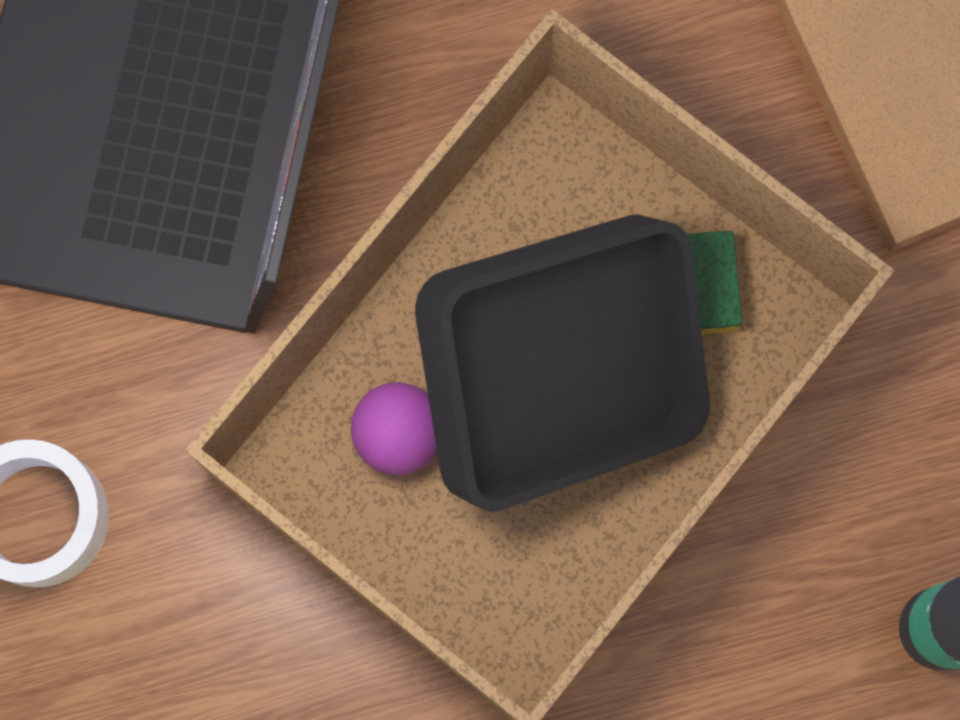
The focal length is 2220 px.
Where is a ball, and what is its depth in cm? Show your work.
Position in the image: (394, 429)
Edges: (384, 384), (399, 474)
Apparent size = sqrt((399 - 384)^2 + (474 - 384)^2) = 91 px
Real size: about 6.4 cm
Depth = focal length * real size / apparent size = 2220 * 6.4 / 91 = 156.1 cm
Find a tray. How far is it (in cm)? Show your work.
Position in the image: (563, 360)
Edges: (531, 244), (599, 474)
Apparent size = sqrt((599 - 531)^2 + (474 - 244)^2) = 240 px
Real size: about 17.1 cm
Depth = focal length * real size / apparent size = 2220 * 17.1 / 240 = 158.2 cm
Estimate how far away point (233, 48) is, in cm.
166.4
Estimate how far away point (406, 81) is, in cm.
167.2
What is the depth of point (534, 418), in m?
1.557
